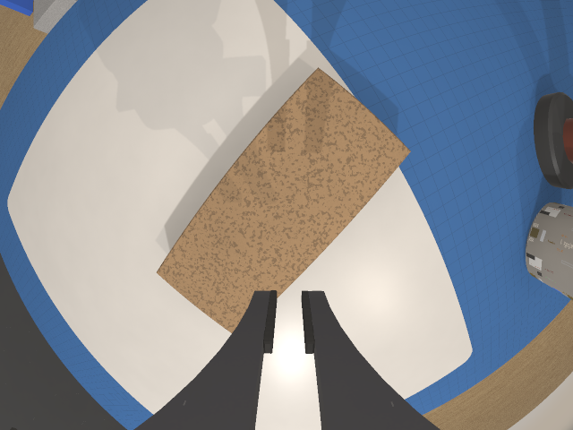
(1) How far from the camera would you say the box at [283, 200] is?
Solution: The box at [283, 200] sits about 12.7 cm away.
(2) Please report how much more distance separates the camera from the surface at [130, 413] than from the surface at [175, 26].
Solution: Roughly 8.9 cm.
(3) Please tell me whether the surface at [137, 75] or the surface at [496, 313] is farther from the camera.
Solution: My answer is the surface at [496, 313].
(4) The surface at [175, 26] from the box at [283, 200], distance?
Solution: About 15.0 cm, straight-line.
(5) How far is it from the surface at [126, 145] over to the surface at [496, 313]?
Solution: Estimated: 34.5 cm.
